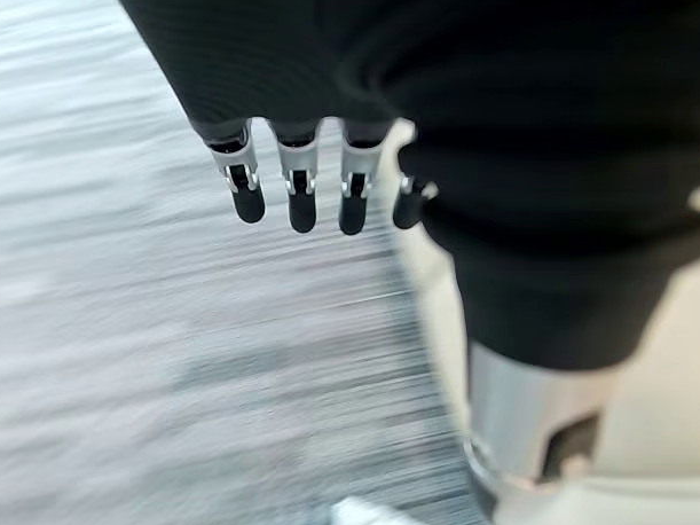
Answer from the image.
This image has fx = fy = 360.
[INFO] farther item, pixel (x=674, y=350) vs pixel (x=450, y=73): pixel (x=674, y=350)
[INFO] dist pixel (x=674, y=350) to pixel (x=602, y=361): 0.152 m
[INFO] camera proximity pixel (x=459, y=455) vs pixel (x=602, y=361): pixel (x=602, y=361)
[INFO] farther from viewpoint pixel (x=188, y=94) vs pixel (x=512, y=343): pixel (x=188, y=94)
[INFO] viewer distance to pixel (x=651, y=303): 0.053 m
